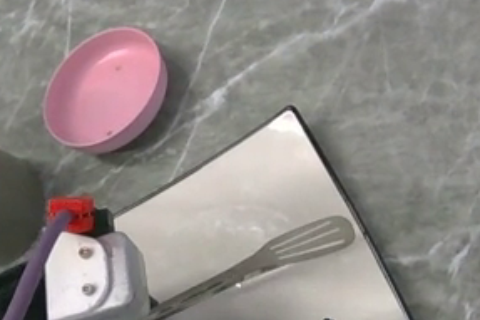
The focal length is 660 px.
Does the shallow pink dish at (107, 87) fit in 30cm of space side to side?
=> yes
How far is the shallow pink dish at (107, 87) from me, looking through this camera?
=> 56.4cm
